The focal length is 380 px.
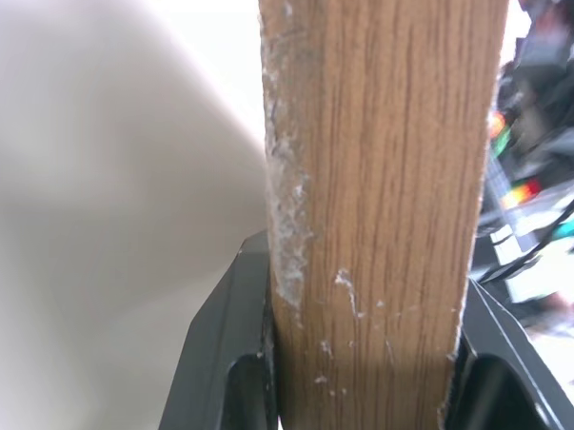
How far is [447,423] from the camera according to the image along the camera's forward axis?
0.204 ft

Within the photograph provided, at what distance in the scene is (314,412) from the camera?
0.063 metres

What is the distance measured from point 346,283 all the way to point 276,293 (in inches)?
0.48

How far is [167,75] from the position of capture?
14.5cm

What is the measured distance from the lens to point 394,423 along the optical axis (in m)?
0.062

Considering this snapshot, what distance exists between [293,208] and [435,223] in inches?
0.83

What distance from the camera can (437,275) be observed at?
0.184ft

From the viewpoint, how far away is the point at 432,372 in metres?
0.059

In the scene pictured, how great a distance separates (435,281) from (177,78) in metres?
0.129

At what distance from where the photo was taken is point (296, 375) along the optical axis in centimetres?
6.2

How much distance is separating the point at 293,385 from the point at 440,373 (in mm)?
24

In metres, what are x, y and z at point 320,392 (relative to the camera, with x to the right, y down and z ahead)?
(0.005, 0.029, 0.061)

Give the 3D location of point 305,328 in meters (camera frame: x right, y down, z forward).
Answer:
(0.003, 0.018, 0.059)

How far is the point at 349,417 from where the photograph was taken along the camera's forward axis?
62mm

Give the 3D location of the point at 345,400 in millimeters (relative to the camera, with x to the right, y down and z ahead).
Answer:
(10, 30, 61)

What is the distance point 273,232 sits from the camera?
0.196ft
